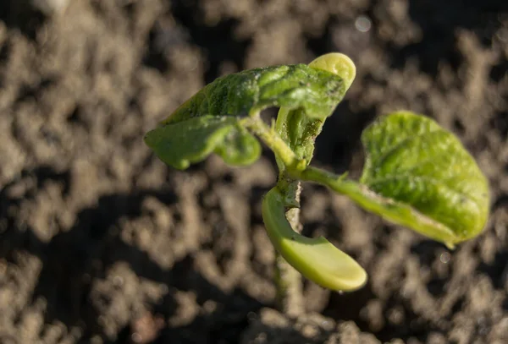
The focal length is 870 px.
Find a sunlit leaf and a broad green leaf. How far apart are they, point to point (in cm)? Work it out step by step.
Sunlit leaf: pixel (426, 174), depth ≈ 14.2 cm
Broad green leaf: pixel (238, 103), depth ≈ 14.9 cm
Gap across the image ≈ 3.3 cm
Depth gap = 14.9 - 14.2 = 0.7 cm
Straight-line distance = sqrt(gap across the image^2 + depth gap^2) = sqrt(3.3^2 + 0.7^2) = 3.4 cm
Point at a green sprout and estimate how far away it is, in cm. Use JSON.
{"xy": [383, 188], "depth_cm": 14.1}
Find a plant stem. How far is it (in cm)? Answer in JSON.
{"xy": [292, 215], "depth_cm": 16.9}
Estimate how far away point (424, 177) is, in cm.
14.2
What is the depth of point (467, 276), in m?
0.22
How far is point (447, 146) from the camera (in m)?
0.14
